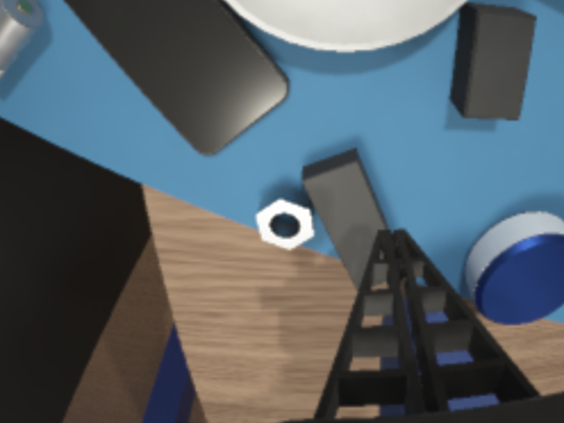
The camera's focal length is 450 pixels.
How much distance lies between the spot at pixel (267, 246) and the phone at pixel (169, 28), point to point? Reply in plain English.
The distance separating the spot at pixel (267, 246) and the phone at pixel (169, 28) is roughly 157mm.
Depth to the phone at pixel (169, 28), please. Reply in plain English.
The phone at pixel (169, 28) is at a depth of 224mm.
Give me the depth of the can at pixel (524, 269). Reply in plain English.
As far as I can tell, the can at pixel (524, 269) is 262mm from the camera.
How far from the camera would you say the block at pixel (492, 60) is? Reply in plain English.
In this image, the depth of the block at pixel (492, 60) is roughly 193mm.
